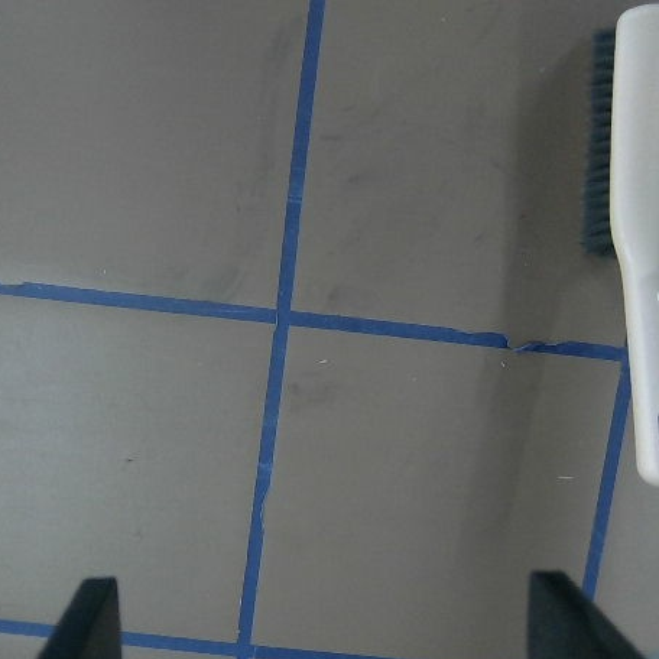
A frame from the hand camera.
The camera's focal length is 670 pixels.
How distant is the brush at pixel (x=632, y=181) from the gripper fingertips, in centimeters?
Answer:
34.2 cm
